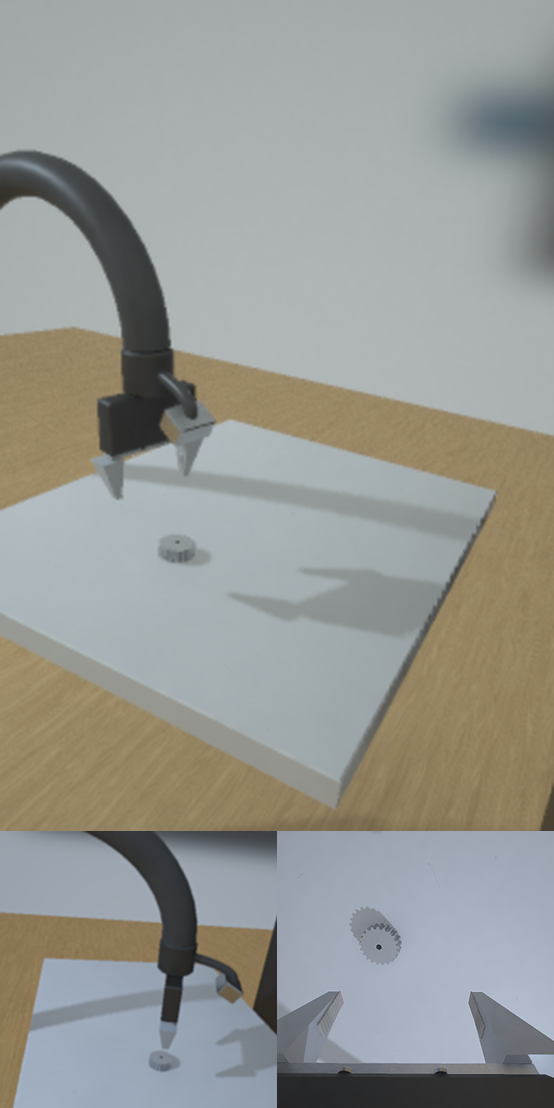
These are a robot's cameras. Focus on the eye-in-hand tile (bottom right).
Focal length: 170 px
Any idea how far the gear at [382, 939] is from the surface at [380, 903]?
Around 3.7 centimetres
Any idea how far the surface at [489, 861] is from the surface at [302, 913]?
Around 20.2 centimetres
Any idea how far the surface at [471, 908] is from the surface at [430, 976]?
Around 9.3 centimetres
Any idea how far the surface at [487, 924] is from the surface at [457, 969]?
Around 6.1 centimetres
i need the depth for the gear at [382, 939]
Around 18.7 centimetres
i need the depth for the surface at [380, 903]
Around 18.5 centimetres
